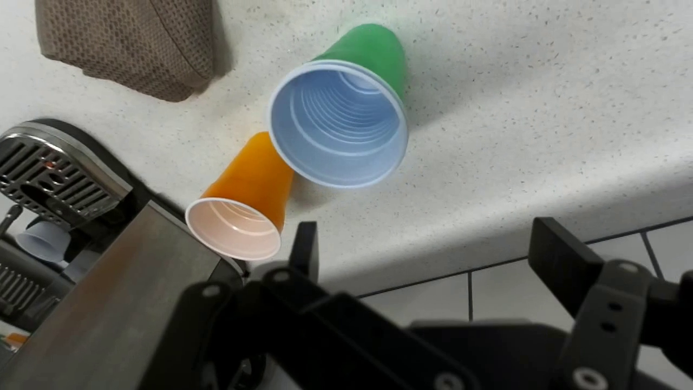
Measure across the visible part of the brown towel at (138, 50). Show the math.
Real span: about 13.5 cm
Endpoints: (41, 50), (211, 50)
Span in the image = 211 - 41 = 170 px
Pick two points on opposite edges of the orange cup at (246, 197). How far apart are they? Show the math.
Real span: about 7.6 cm
Endpoints: (221, 174), (281, 230)
Span in the image = sqrt((281 - 221)^2 + (230 - 174)^2) = 82 px
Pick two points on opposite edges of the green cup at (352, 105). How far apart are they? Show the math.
Real span: about 8.3 cm
Endpoints: (268, 109), (403, 104)
Span in the image = sqrt((403 - 268)^2 + (109 - 104)^2) = 135 px
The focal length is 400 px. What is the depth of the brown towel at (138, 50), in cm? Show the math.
Depth = focal length * real span / span in the image = 400 * 13.5 / 170 = 31.8 cm
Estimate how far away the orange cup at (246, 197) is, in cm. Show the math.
Depth = focal length * real span / span in the image = 400 * 7.6 / 82 = 37.1 cm
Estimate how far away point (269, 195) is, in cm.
34.6
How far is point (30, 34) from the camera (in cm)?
39.9
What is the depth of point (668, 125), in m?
0.345
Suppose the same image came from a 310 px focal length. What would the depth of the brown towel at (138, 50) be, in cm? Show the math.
Depth = focal length * real span / span in the image = 310 * 13.5 / 170 = 24.6 cm
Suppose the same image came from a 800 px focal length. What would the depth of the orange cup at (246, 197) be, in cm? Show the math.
Depth = focal length * real span / span in the image = 800 * 7.6 / 82 = 74.1 cm
